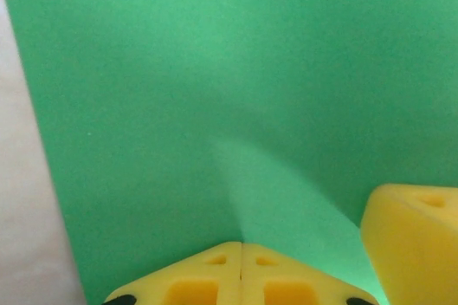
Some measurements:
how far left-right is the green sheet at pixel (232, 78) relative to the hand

left by 0.1in

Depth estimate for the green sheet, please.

2.9in

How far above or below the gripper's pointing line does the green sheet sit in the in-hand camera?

up by 2.0in

